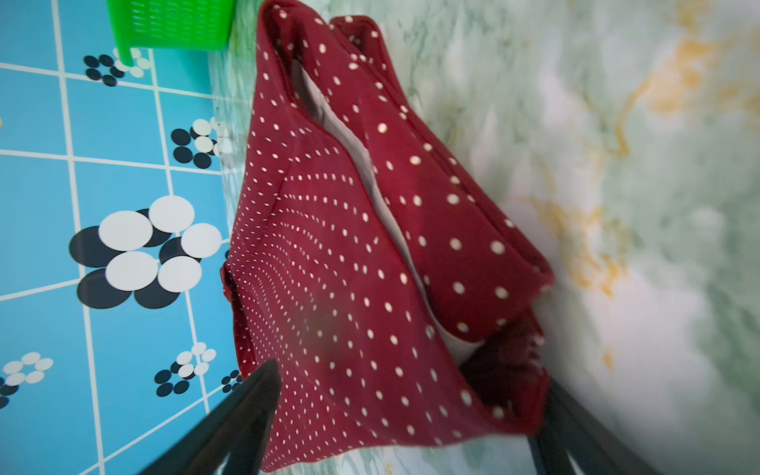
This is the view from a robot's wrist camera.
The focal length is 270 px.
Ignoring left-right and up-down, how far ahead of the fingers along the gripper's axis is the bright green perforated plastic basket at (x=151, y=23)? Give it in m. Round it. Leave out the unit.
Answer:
0.27
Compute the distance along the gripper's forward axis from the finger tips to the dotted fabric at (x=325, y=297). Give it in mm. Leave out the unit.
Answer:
68
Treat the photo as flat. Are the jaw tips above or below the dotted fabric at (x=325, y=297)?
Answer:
below
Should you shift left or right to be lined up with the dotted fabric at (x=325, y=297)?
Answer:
left
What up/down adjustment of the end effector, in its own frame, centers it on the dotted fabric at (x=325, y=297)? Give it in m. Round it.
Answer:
down by 0.03
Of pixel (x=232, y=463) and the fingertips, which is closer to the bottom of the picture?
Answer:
pixel (x=232, y=463)
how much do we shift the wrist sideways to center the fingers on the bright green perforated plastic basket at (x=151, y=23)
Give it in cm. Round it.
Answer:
left by 25
